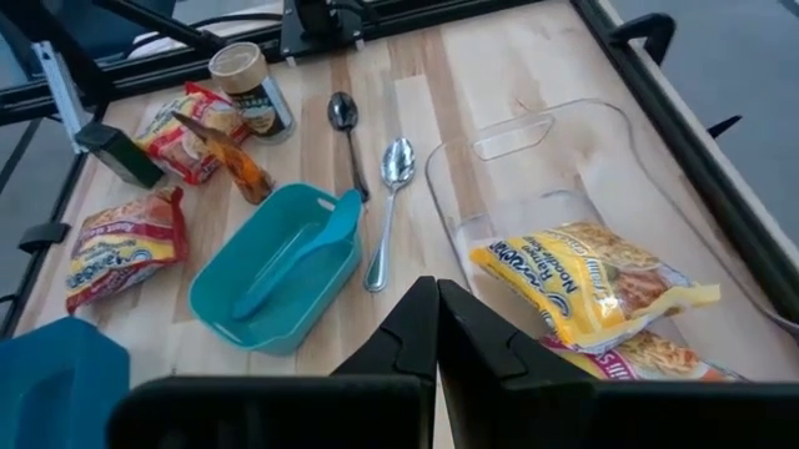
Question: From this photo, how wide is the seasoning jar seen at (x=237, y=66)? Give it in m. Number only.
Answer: 0.055

